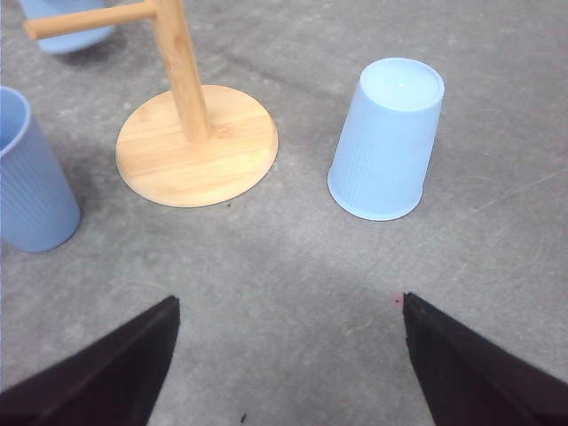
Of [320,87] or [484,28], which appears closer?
[320,87]

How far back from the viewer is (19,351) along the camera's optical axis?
277 millimetres

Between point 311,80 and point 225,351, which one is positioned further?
point 311,80

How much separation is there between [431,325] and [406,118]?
187 millimetres

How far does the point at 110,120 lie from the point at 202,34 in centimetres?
16.9

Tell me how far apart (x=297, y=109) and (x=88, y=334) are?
277 millimetres

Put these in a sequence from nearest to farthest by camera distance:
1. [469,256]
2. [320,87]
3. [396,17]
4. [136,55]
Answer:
[469,256] < [320,87] < [136,55] < [396,17]

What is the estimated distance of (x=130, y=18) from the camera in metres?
0.25

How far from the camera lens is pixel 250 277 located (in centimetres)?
30.9

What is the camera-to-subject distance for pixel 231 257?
0.32m

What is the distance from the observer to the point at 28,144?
0.832 ft

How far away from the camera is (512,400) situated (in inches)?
2.86

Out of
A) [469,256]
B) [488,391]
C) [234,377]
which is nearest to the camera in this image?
[488,391]

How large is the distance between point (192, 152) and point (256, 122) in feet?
0.23

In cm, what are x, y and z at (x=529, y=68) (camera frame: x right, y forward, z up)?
(26.8, 45.4, 16.2)

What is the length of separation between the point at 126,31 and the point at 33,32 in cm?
32.4

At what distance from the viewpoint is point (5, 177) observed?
248mm

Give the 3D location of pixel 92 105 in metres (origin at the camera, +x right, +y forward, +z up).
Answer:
(-0.207, 0.421, 0.111)

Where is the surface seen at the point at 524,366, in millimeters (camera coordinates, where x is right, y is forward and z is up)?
(48, 83, -32)

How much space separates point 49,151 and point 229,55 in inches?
9.89

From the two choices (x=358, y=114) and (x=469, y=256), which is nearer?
(x=358, y=114)

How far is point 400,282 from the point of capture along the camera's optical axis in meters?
0.31

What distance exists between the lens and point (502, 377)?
0.257 ft
